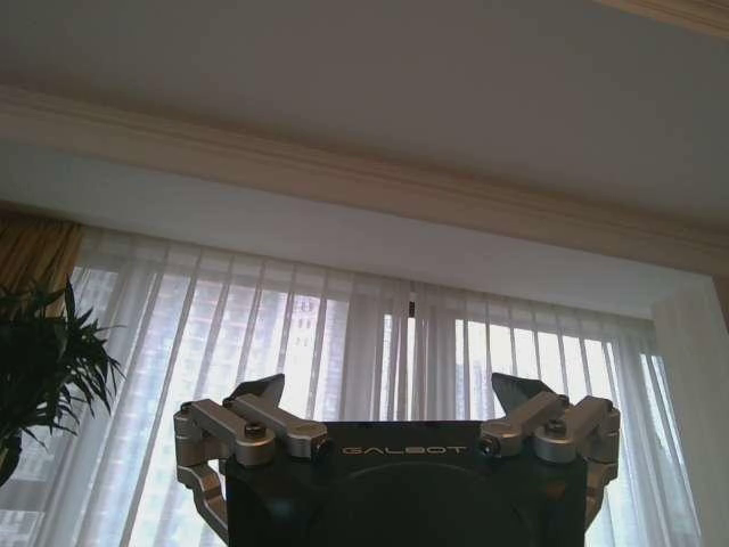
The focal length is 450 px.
1. Depth of pixel <706, 68> from the viewer? A rough figure will do. Answer in a sentence.
I'd say 5ft.
2. Tell me the distance from the viewpoint to pixel <401, 296>. A rough figure will do. Tell me briefly.
Maybe 9ft.
3. How far from the camera would you say pixel <453, 119> is? A rough figure will do. Answer in a sentence.
It's 6ft away.
